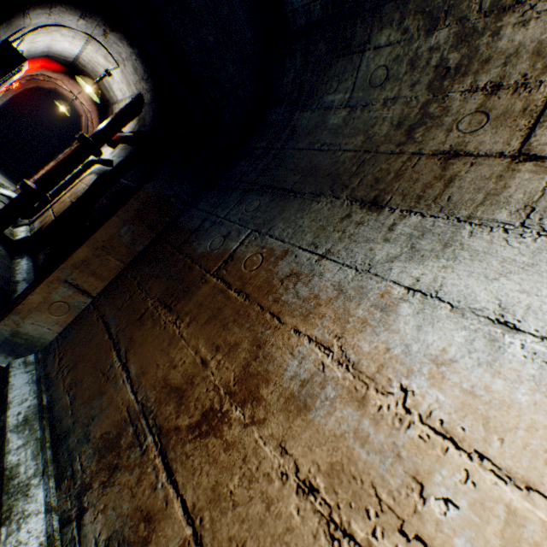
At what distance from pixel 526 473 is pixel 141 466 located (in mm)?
1142

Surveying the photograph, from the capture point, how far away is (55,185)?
4.13 metres

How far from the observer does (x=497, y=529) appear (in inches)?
21.8

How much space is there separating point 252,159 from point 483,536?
2146 mm

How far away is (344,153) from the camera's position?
155 cm

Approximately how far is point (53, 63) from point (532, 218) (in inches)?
327

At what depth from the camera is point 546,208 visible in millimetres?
874

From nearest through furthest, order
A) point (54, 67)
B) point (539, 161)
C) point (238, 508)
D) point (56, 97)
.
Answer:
point (238, 508) → point (539, 161) → point (54, 67) → point (56, 97)

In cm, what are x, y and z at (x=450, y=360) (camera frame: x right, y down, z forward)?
(49, 24, 76)

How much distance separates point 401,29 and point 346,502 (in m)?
2.09

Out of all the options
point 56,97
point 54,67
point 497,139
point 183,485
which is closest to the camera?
point 183,485

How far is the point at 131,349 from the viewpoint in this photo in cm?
143

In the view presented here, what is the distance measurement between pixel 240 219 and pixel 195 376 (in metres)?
0.94

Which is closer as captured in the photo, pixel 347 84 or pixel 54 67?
pixel 347 84

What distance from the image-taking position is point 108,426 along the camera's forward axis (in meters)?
1.19

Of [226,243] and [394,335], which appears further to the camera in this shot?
[226,243]

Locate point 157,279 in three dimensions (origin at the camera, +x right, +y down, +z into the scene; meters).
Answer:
(-0.72, 0.04, 1.71)

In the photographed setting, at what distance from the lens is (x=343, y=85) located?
1.74 meters

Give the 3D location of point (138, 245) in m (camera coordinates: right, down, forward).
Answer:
(-1.00, -0.21, 2.04)

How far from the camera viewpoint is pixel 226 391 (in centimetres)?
102

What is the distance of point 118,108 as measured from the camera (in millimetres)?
5586

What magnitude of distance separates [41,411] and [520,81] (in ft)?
8.85

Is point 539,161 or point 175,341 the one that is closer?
point 539,161
